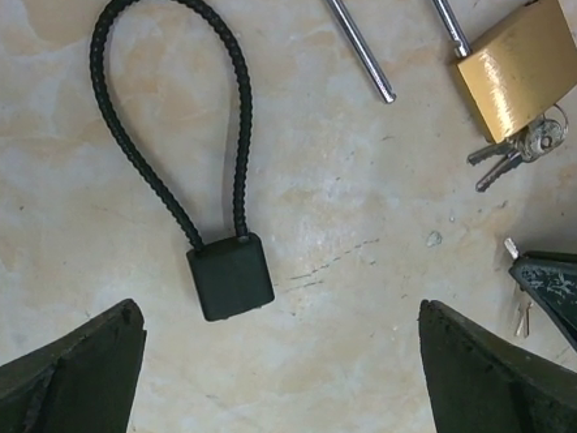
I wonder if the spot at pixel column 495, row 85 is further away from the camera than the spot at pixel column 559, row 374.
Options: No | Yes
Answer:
Yes
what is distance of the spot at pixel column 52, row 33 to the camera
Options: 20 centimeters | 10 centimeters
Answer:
20 centimeters
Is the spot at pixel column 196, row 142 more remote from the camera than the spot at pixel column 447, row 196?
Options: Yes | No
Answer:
No
